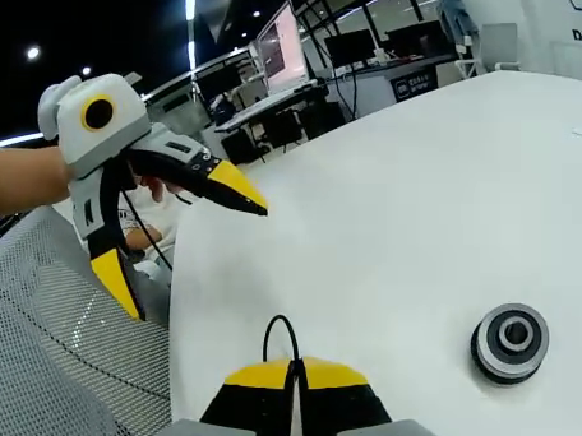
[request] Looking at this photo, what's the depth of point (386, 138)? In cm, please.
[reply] 42.9
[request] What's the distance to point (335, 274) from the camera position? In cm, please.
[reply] 20.8
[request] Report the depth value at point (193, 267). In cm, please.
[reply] 31.1
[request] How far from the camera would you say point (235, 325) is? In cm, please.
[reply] 20.1
